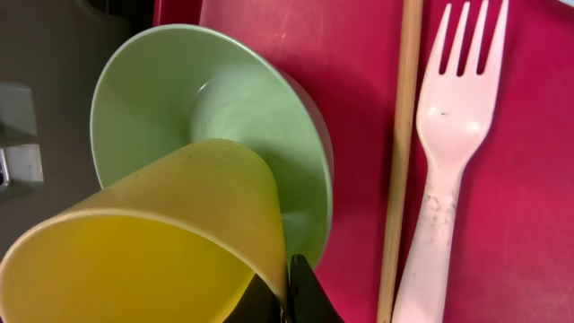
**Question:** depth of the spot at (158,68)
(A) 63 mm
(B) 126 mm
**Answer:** (B) 126 mm

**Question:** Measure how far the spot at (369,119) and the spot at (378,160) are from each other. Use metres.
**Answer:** 0.019 m

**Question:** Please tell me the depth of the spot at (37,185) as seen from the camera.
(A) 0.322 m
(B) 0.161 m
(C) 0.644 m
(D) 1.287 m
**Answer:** (B) 0.161 m

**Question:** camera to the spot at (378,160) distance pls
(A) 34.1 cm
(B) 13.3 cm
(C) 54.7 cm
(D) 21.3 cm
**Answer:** (B) 13.3 cm

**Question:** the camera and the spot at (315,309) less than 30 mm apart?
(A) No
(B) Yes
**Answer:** (A) No

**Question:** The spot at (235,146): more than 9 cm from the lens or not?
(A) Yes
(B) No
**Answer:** (A) Yes

